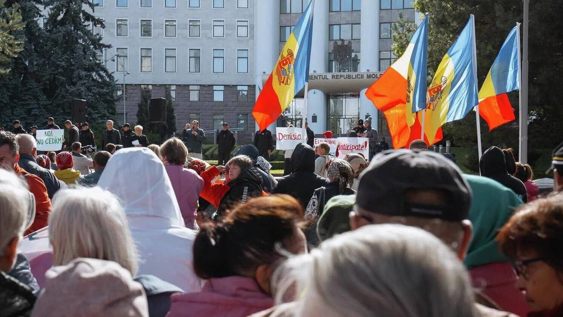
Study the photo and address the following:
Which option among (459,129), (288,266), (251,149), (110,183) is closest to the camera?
(288,266)

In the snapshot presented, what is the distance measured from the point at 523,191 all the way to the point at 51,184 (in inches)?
172

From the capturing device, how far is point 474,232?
10.1ft

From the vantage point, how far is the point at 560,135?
77.7 feet

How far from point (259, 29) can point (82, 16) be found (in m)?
13.2

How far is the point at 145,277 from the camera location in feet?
9.77

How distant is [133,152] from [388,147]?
2823cm

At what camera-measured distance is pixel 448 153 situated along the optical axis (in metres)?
8.66

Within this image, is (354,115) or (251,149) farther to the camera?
(354,115)

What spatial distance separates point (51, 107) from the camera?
4611 centimetres

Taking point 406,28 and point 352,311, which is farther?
point 406,28

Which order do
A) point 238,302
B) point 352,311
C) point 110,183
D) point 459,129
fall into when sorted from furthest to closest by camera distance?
point 459,129
point 110,183
point 238,302
point 352,311

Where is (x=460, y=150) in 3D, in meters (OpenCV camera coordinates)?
(8.49, -0.37, 35.33)

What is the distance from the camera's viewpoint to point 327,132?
77.6 ft

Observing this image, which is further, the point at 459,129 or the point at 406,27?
the point at 406,27

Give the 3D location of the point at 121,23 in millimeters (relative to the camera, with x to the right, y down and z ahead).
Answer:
(-12852, -10835, 58300)

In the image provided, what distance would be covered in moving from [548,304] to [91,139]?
76.1 ft

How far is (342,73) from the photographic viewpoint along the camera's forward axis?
47.7 m

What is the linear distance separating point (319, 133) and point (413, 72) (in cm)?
3903

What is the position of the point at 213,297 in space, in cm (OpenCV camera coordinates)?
(-24, 48, 257)

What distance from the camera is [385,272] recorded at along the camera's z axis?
1278 millimetres

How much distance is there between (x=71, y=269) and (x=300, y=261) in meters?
0.78

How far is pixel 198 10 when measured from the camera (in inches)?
2313
